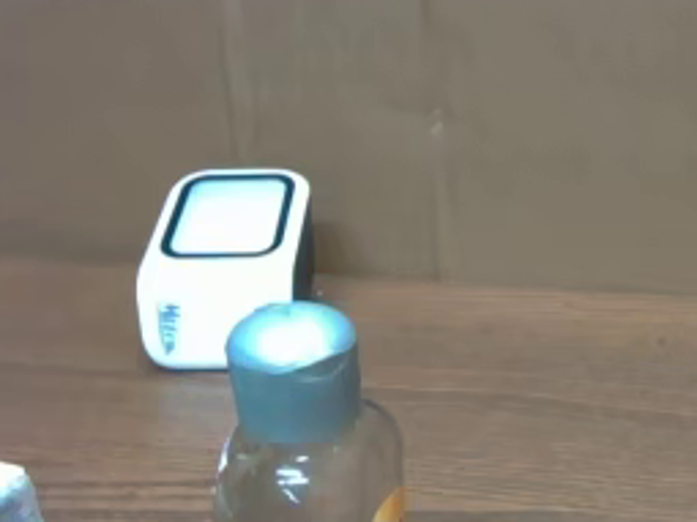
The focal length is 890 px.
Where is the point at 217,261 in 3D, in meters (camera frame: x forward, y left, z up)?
(0.542, 0.072, -0.001)

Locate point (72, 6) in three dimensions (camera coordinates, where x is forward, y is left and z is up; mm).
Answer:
(684, 185, 176)

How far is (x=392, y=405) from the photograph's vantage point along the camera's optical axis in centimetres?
49.4

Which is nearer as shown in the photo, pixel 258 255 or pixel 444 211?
pixel 258 255

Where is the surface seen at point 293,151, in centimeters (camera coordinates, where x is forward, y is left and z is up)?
(66.2, 3.5, 7.7)

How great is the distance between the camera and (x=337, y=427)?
0.219 m

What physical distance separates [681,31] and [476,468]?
30.7cm

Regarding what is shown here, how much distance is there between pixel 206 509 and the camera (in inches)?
16.72

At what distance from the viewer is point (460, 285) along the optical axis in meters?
0.644

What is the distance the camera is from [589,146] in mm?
582

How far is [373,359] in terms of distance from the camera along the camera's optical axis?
0.545 metres

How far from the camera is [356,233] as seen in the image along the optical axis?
2.190 ft

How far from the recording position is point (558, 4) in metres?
0.558

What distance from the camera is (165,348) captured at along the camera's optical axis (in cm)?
54.7

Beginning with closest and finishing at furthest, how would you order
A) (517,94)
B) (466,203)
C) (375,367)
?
1. (375,367)
2. (517,94)
3. (466,203)

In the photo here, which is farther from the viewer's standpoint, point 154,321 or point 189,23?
point 189,23

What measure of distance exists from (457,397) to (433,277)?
0.178 metres

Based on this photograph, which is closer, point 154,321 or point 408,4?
point 154,321

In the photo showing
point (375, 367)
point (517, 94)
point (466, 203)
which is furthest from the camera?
point (466, 203)

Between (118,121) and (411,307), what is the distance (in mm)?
260

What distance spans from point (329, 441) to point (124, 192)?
53.9cm

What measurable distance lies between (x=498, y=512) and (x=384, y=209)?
0.991 ft

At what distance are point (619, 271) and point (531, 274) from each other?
0.063 meters
